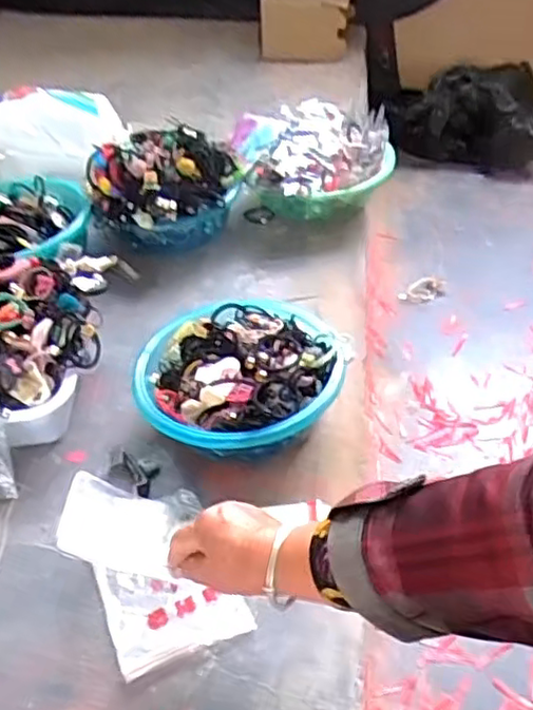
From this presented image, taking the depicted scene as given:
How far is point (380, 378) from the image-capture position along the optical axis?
3.676 feet

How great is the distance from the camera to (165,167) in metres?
1.01

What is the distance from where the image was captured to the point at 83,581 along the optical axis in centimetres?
64.9

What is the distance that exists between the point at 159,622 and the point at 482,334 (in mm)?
795

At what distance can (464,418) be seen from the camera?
1035 millimetres

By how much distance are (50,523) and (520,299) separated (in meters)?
0.92

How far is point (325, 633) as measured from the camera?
585 mm

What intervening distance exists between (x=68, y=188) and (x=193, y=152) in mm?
212

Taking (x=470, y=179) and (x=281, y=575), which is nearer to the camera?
(x=281, y=575)

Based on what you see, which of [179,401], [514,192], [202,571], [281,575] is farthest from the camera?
[514,192]

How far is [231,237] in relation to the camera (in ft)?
3.71

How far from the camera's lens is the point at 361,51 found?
1763 millimetres

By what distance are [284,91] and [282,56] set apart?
158 mm

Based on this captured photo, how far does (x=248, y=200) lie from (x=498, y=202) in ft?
2.28

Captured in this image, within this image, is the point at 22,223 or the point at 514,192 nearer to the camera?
the point at 22,223

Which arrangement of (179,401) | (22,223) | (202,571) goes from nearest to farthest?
(202,571)
(179,401)
(22,223)

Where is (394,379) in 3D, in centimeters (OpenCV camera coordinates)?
(20.8, 4.1, 112.1)

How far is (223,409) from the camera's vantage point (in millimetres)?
737

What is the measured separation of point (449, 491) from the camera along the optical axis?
0.40 m

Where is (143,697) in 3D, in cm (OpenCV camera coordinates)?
(-10.5, 29.0, 56.5)

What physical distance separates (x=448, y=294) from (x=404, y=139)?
22.23 inches

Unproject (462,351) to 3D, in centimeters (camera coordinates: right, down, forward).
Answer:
(33.1, -0.4, 116.0)

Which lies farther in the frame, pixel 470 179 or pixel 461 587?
pixel 470 179
